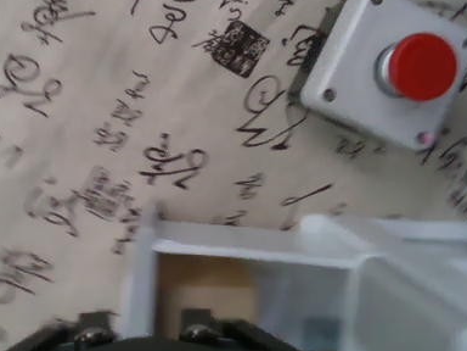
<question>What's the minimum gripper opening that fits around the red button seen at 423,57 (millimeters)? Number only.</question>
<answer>32</answer>
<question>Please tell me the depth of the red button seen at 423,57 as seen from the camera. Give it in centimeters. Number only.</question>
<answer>26.0</answer>
